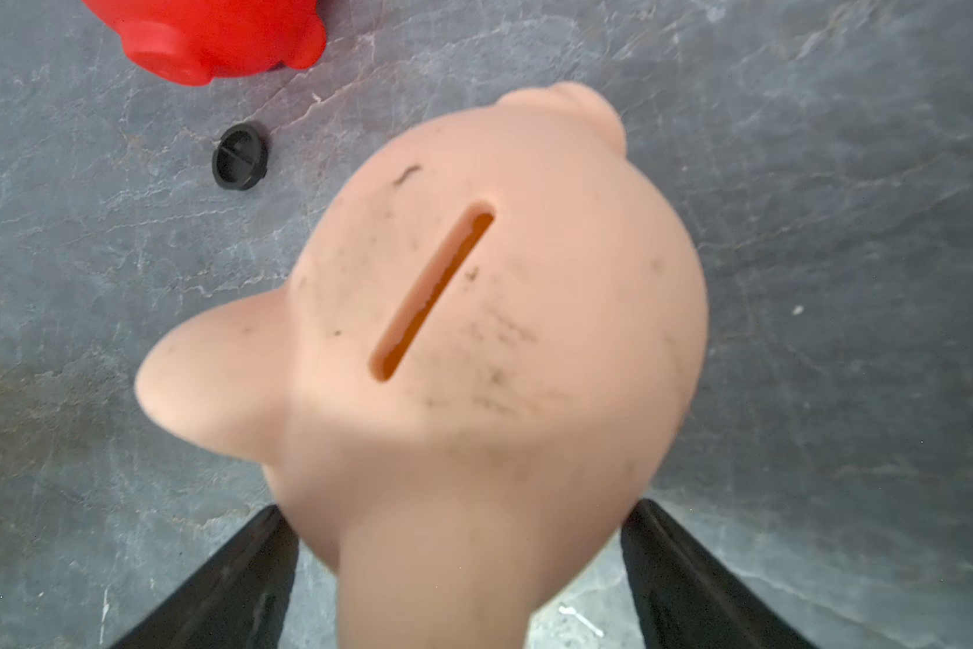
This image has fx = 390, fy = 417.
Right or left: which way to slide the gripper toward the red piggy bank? left
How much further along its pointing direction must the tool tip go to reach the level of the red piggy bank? 128 millimeters
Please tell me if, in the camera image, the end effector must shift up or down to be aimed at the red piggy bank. up
